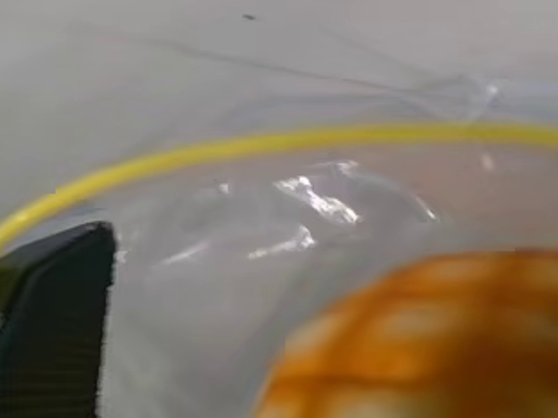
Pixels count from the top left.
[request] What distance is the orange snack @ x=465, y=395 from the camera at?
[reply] In this image, the depth of the orange snack @ x=465, y=395 is roughly 115 mm.
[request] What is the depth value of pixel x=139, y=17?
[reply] The depth of pixel x=139, y=17 is 323 mm.
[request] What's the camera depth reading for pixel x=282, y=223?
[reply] The picture puts pixel x=282, y=223 at a depth of 214 mm.
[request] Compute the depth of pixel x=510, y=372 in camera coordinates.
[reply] From the lens, pixel x=510, y=372 is about 112 mm away.
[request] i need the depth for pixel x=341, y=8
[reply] Pixel x=341, y=8 has a depth from the camera of 280 mm.
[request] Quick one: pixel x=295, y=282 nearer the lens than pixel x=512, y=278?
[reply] No.
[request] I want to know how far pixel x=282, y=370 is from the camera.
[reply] Pixel x=282, y=370 is at a depth of 140 mm.
